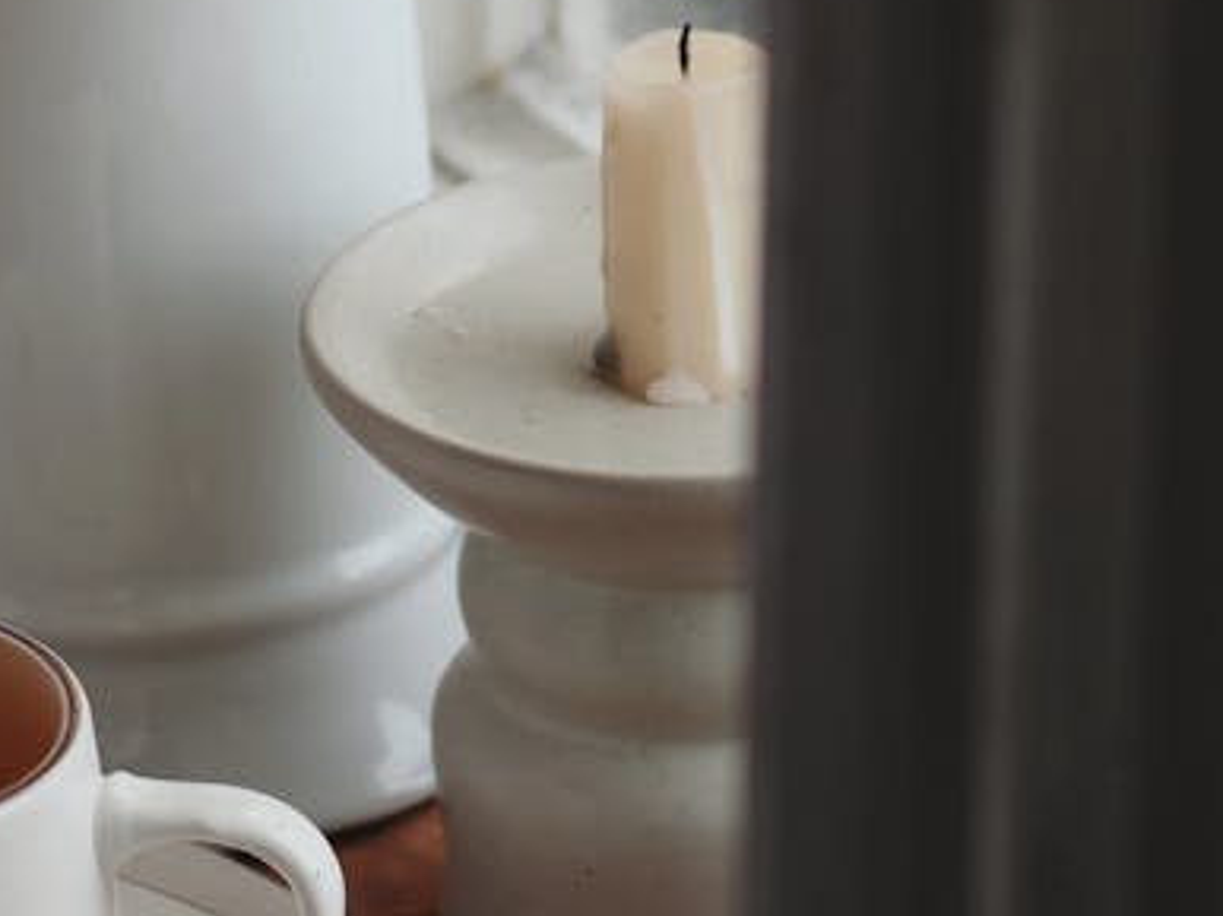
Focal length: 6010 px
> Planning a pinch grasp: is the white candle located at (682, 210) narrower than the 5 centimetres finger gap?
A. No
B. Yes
B.
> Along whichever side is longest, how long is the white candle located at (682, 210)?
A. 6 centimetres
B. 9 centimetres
A.
